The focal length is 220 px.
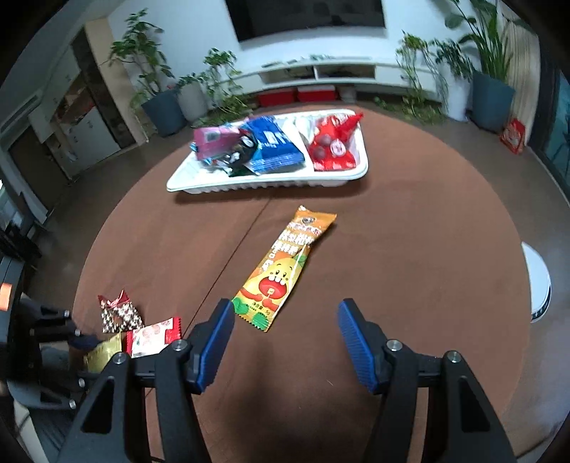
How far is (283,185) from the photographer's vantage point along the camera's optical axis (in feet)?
0.799

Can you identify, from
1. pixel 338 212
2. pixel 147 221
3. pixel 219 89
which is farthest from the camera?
pixel 219 89

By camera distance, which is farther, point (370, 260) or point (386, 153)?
point (386, 153)

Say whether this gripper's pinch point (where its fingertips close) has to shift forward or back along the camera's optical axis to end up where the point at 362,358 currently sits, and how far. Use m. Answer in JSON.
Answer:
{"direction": "back", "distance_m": 0.056}

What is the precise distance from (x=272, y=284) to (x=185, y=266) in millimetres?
100

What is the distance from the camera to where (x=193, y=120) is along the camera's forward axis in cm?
174.6

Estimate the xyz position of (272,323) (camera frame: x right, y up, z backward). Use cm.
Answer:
(-1.0, -5.7, -15.7)

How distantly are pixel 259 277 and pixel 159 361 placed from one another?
0.400ft

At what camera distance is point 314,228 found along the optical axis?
0.191 m

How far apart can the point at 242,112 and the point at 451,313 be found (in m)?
1.975

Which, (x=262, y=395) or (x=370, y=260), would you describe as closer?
(x=262, y=395)

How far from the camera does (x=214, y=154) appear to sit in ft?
0.901

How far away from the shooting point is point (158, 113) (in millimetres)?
1607

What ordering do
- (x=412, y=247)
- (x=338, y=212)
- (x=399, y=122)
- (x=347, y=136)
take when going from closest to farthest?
(x=412, y=247), (x=338, y=212), (x=347, y=136), (x=399, y=122)

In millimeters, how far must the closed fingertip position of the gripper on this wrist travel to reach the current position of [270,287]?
46

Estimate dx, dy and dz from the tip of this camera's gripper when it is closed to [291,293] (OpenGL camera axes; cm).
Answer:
(0.3, 0.0, -4.0)

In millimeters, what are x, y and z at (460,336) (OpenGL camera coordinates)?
(131, -67, -116)

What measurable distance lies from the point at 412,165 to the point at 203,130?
0.279m

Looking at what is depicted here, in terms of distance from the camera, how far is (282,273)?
176 mm

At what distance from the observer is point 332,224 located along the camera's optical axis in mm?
202

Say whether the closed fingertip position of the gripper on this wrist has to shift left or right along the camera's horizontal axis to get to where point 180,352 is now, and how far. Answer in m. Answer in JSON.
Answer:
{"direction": "left", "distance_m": 0.042}

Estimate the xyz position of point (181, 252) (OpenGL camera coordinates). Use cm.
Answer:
(-11.5, -0.5, -22.2)

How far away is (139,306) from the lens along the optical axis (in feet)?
0.622

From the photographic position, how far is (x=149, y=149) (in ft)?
6.067

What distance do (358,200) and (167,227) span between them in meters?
0.235

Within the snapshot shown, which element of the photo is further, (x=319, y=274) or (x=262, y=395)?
(x=319, y=274)

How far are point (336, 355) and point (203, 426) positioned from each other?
0.379 feet
